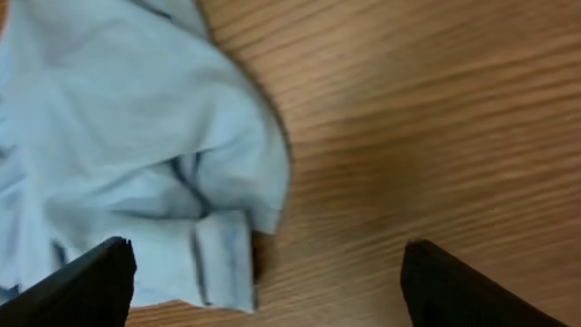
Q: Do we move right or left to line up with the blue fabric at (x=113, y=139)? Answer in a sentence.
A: Relative to my fingers, the blue fabric at (x=113, y=139) is on my left.
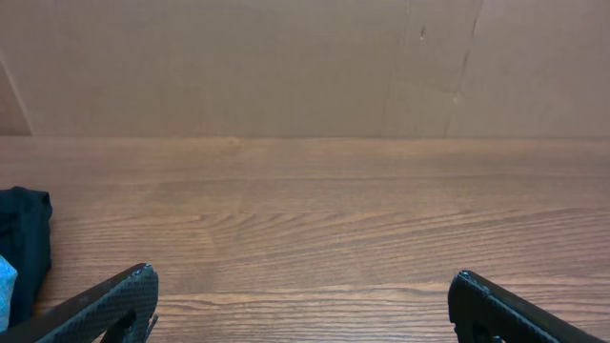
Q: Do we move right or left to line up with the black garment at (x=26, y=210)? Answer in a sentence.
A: Relative to my fingers, the black garment at (x=26, y=210) is on my left.
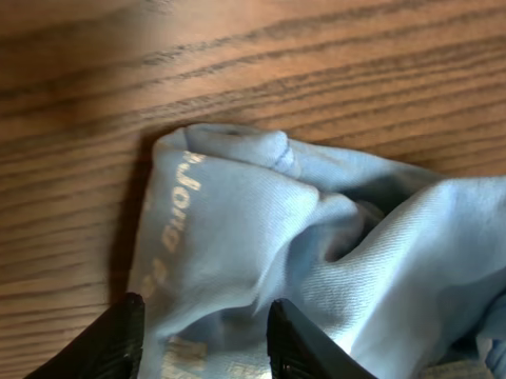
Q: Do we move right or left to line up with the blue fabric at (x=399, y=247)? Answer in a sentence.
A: Relative to my fingers, the blue fabric at (x=399, y=247) is on my right.
